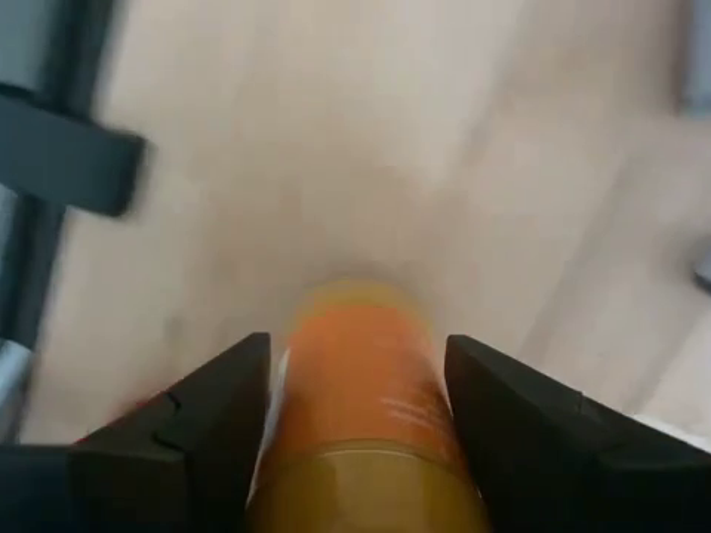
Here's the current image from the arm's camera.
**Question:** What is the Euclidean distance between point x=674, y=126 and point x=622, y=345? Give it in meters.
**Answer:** I get 0.066 m.

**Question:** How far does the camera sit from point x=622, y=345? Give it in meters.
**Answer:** 0.155 m from the camera.

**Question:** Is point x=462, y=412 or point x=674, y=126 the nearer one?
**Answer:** Point x=462, y=412, by the look of it.

